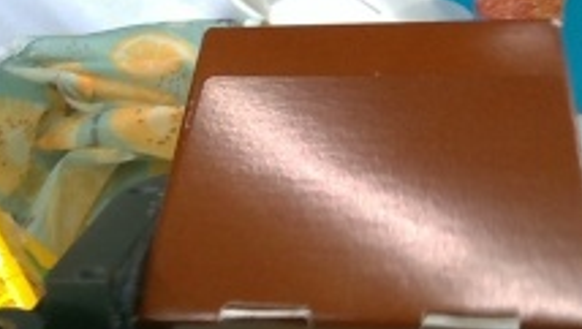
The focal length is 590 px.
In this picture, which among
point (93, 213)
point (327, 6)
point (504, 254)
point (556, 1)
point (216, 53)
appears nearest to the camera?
point (504, 254)

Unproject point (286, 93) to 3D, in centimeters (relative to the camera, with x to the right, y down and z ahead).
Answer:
(0.0, -1.0, 8.3)

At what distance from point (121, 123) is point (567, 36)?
0.203 m

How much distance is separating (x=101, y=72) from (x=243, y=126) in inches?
7.83

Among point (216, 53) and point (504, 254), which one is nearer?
point (504, 254)

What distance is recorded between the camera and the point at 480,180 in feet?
0.234

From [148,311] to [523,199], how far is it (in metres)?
0.046

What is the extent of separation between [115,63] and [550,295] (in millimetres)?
228

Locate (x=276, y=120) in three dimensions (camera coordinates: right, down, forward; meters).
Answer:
(-0.002, -0.006, 0.081)

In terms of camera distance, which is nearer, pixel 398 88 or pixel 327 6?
pixel 398 88

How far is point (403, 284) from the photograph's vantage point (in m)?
0.065

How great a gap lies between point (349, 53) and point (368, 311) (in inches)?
1.54

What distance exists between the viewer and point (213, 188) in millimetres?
76

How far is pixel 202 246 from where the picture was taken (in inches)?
2.82

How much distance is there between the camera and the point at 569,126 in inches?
2.94

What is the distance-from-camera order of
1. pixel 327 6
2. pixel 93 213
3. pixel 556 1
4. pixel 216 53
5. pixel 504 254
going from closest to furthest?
pixel 504 254, pixel 216 53, pixel 556 1, pixel 93 213, pixel 327 6

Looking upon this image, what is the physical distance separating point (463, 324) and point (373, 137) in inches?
1.05

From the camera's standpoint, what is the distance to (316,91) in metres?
0.083

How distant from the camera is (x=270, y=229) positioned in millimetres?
72

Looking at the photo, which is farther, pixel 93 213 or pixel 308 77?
pixel 93 213

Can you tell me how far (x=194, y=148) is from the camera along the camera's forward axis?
0.263 feet

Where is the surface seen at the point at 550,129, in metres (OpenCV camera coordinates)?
(0.034, -0.005, 0.075)

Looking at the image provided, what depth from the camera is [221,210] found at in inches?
2.91
